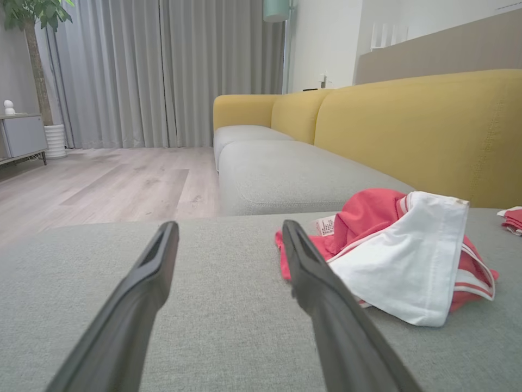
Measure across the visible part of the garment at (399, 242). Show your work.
True size ~ 15.7 cm
Opposite edges: (373, 189), (440, 325)
Size in pixels = sqrt((440 - 373)**2 + (325 - 189)**2) = 152 px
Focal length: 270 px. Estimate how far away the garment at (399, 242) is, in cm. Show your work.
Depth = focal length * true size / size in pixels = 270 * 15.7 / 152 = 27.9 cm
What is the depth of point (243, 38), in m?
3.297
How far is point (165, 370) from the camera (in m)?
0.209
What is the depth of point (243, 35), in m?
3.285
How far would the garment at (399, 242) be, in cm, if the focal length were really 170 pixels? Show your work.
Depth = focal length * true size / size in pixels = 170 * 15.7 / 152 = 17.6 cm
